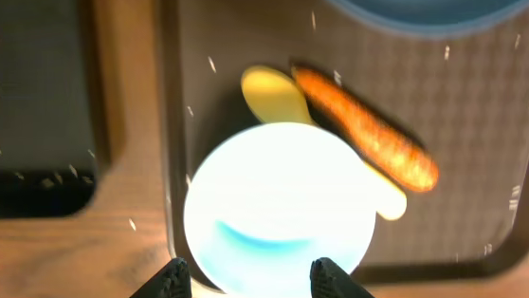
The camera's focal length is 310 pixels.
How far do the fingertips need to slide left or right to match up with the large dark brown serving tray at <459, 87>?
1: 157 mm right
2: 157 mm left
1
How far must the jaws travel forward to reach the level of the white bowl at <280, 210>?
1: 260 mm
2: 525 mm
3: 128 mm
3
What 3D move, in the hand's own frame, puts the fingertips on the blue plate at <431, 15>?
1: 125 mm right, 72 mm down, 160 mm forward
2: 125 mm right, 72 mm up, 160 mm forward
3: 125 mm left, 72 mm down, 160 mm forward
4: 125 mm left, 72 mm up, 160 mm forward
2
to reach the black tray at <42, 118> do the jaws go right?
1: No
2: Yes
1
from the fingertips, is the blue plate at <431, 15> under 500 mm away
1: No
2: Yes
2
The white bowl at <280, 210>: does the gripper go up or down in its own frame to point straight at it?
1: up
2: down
2
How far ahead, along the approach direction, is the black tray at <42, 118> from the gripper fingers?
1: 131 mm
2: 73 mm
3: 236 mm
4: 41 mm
1
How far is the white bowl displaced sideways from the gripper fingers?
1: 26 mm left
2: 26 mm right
2
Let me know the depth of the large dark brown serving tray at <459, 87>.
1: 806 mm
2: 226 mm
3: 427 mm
2
